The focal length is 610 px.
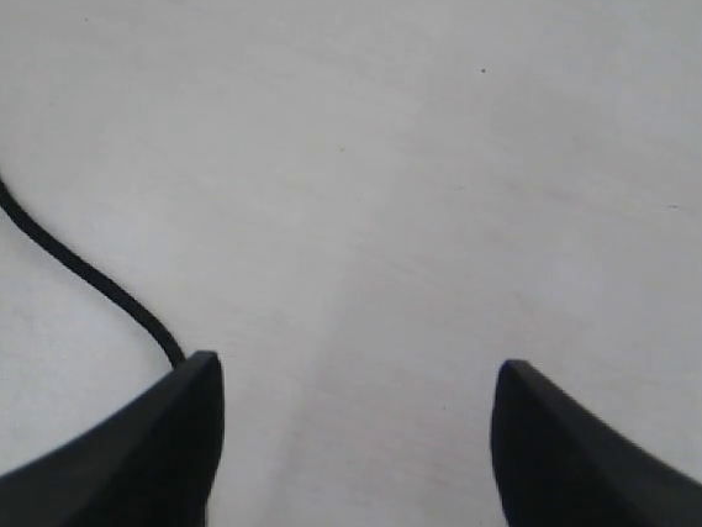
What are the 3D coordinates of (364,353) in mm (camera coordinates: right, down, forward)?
(6, 43, 290)

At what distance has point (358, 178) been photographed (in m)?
0.30

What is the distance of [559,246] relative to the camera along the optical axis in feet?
1.05

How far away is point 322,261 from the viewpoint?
0.962 feet

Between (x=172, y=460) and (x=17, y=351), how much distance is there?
0.671 ft

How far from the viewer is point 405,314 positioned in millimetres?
297

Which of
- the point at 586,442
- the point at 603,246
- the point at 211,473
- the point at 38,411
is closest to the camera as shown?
the point at 586,442

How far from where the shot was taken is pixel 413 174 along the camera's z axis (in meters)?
0.31

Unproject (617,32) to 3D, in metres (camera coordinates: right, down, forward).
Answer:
(0.152, -0.132, 0.350)

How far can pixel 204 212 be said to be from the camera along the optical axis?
0.29 meters

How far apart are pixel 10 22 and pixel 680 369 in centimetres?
37.2

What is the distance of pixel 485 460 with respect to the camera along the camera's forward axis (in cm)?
29.3

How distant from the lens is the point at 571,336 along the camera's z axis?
31.2 centimetres

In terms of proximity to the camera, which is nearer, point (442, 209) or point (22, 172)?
point (22, 172)

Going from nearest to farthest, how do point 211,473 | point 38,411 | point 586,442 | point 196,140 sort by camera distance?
point 586,442 → point 211,473 → point 38,411 → point 196,140

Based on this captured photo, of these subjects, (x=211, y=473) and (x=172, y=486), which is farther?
(x=211, y=473)

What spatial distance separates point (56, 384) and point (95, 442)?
0.667 feet

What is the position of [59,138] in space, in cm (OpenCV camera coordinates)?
(-13.4, -5.7, 27.9)

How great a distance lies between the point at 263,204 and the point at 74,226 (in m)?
0.09

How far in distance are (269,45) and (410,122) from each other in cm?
8.2

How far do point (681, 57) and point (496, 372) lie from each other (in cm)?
21.7

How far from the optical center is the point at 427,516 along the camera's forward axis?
283 millimetres

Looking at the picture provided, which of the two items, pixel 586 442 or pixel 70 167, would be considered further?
pixel 70 167
